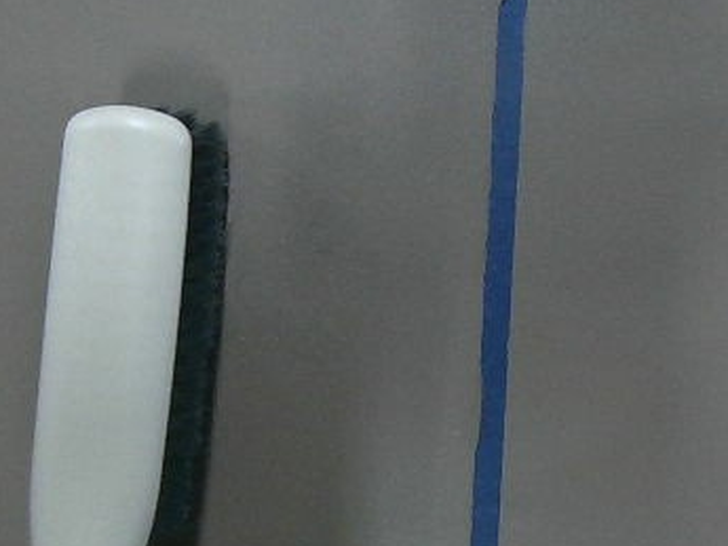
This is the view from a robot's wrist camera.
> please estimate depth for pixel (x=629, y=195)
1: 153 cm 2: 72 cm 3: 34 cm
3
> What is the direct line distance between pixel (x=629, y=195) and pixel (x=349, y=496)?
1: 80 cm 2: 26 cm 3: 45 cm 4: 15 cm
4
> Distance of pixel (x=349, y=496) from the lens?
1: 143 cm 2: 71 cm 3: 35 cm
3
